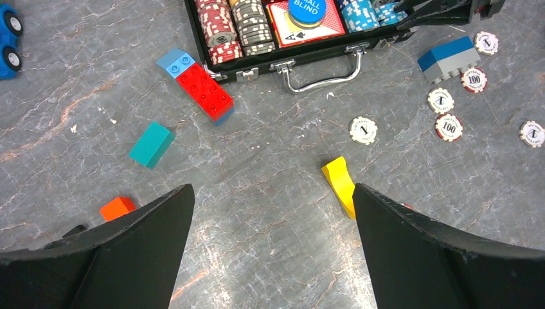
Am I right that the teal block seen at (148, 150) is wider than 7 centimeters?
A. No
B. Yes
A
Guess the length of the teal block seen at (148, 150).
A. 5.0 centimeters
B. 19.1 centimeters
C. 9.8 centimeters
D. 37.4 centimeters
A
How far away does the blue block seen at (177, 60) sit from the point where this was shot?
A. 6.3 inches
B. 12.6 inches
B
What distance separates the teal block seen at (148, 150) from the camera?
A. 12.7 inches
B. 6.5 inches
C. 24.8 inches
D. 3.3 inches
A
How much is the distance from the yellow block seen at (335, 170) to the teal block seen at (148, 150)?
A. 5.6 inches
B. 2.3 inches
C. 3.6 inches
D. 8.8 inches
D
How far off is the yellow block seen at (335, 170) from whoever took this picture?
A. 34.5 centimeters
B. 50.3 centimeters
A
